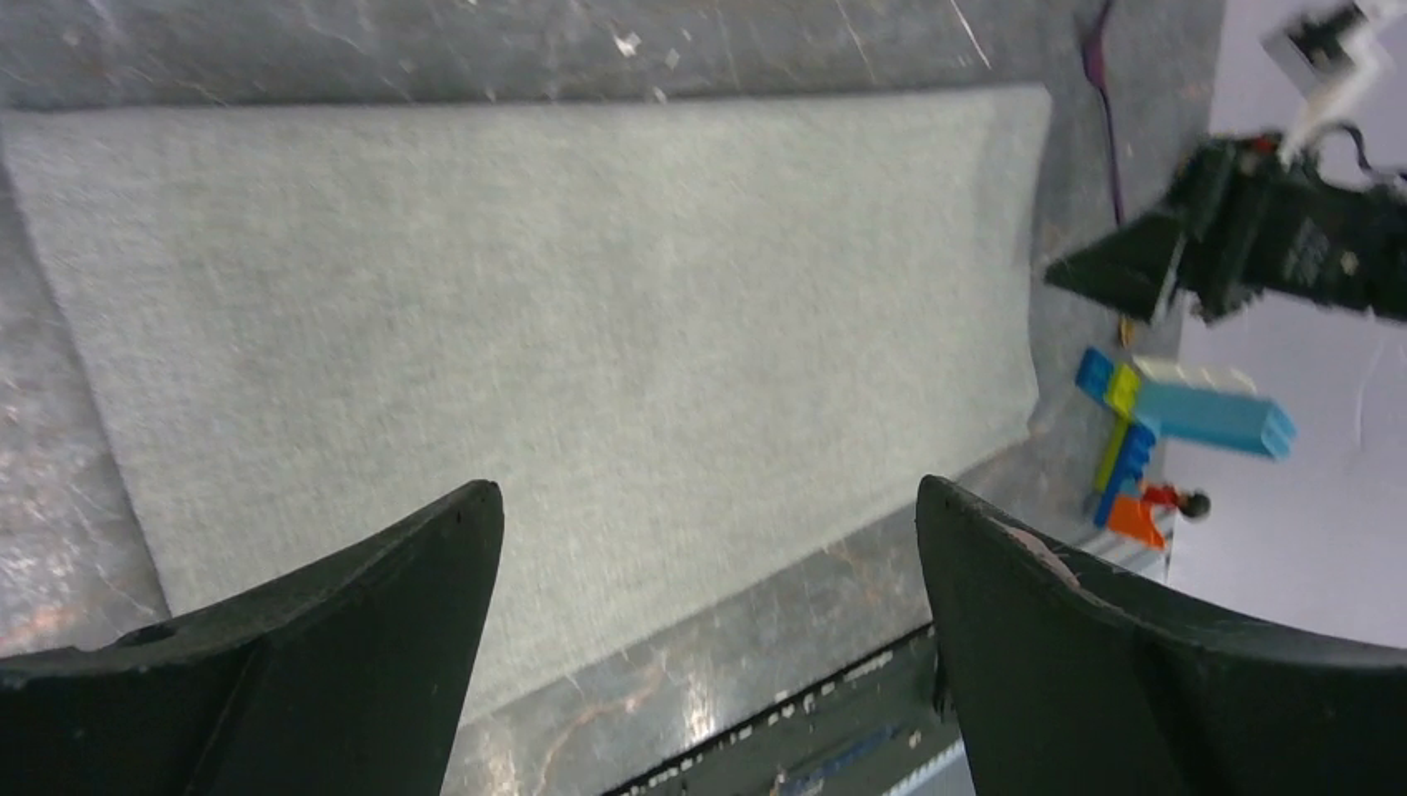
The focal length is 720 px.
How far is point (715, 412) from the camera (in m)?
0.355
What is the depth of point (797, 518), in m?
0.404
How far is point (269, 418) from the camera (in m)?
0.241
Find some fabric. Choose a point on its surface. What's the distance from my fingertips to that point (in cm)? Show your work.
Where the fingertips would meet: pixel (705, 490), depth ≈ 14.9 cm
Fabric: pixel (652, 310), depth ≈ 32.2 cm
Forward = object depth − fingertip depth = 32.2 − 14.9 = 17.3 cm
Right of the fingertips ≈ -2.6 cm
Down from the fingertips ≈ -5.9 cm
Straight-line distance = √(forward² + right² + down²) = √(17.3² + (-2.6)² + (-5.9)²) = 18.5 cm
